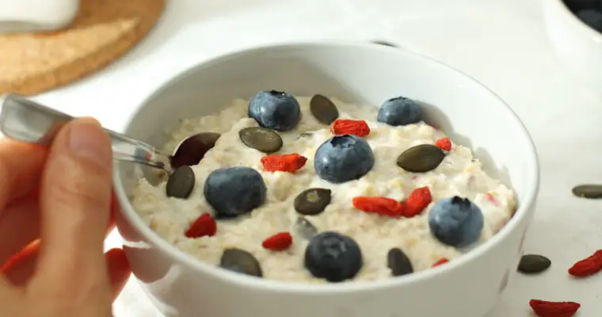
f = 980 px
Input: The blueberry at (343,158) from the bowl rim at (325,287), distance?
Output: 0.059 m
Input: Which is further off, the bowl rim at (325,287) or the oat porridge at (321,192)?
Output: the oat porridge
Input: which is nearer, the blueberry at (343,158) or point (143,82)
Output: the blueberry at (343,158)
